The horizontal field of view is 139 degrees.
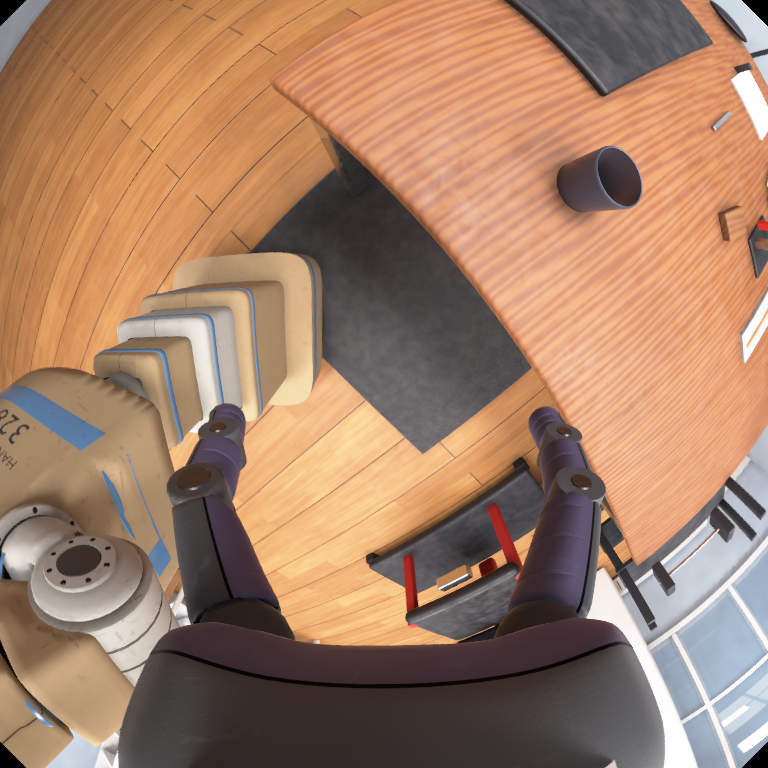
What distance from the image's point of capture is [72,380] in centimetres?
24.9

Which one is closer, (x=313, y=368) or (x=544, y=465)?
(x=544, y=465)

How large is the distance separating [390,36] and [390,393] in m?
1.111

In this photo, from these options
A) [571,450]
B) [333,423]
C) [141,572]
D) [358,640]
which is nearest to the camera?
[571,450]

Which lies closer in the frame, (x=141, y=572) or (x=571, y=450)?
(x=571, y=450)

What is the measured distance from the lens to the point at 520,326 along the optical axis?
40.0 centimetres

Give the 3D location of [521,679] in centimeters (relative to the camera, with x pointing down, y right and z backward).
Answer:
(3.7, 1.7, -2.4)

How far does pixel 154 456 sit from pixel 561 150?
2.080ft

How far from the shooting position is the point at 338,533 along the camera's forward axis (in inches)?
60.96

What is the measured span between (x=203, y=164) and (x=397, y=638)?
3.409 meters

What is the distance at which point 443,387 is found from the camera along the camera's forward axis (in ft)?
4.008

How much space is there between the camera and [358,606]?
6.143ft

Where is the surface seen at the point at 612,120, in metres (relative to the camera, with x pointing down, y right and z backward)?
(-0.404, 0.350, -0.270)

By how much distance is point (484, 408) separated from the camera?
127.6 centimetres

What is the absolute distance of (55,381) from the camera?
0.767ft

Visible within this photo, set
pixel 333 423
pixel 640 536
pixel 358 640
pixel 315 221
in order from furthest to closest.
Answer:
1. pixel 358 640
2. pixel 333 423
3. pixel 315 221
4. pixel 640 536

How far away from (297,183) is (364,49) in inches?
31.01

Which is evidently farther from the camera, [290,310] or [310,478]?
[310,478]

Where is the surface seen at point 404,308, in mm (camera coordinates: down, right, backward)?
(-269, 73, -1104)

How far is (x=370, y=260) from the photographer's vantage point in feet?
3.406

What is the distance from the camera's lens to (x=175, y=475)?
0.079 meters

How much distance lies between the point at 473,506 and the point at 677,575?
7.711 feet

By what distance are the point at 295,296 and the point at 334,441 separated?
66.3 centimetres
